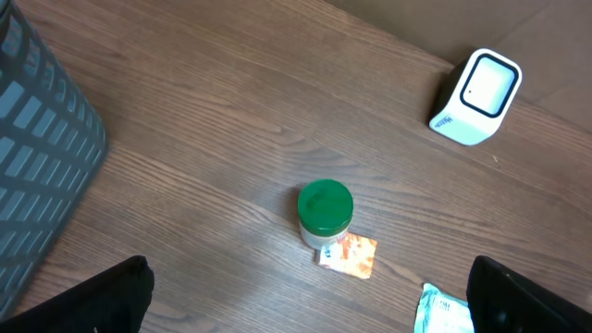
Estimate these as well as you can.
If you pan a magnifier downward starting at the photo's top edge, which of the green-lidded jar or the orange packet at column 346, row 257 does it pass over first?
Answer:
the green-lidded jar
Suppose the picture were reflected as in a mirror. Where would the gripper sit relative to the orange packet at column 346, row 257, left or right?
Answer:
right
